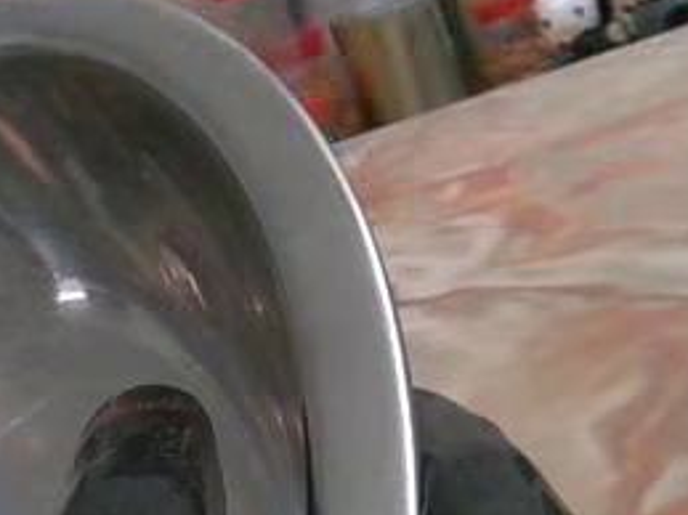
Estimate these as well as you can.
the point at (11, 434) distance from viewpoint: 0.156 meters.
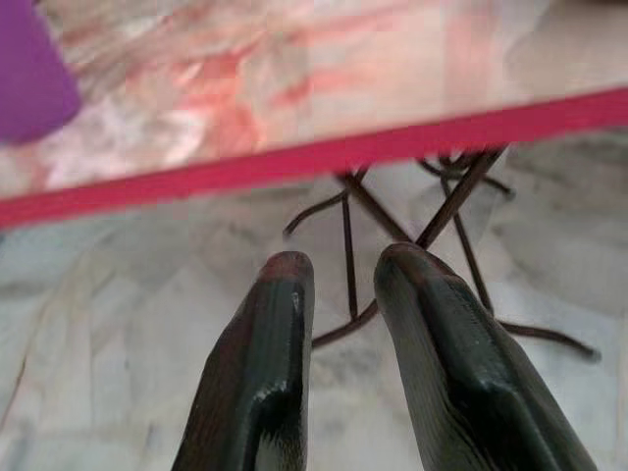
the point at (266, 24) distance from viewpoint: 0.254 meters.
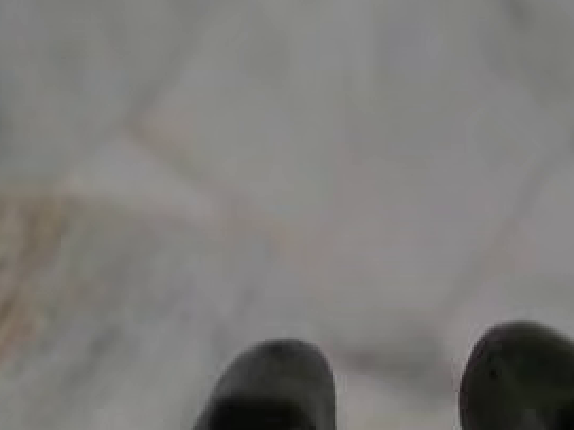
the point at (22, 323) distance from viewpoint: 0.783 meters.
